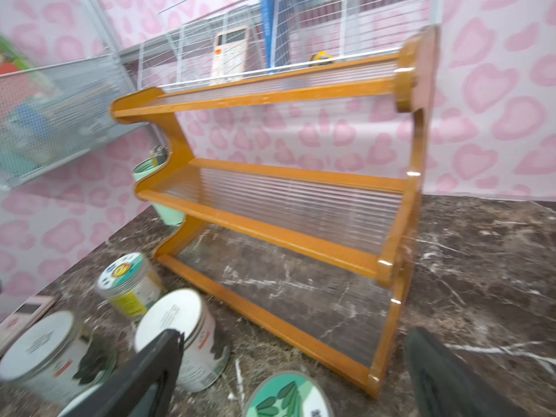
**Question:** Find which of the green-leaf jar at 287,397 and the spot at 132,55 lies farther from the camera.
**Answer:** the spot at 132,55

**Question:** Could you estimate how far the spot at 213,46 is from the camera? I need it in cm.
**Answer:** 55.3 centimetres

**Question:** The green-leaf jar at 287,397 is how far from the spot at 267,112? I need it in cm.
**Answer:** 57.0 centimetres

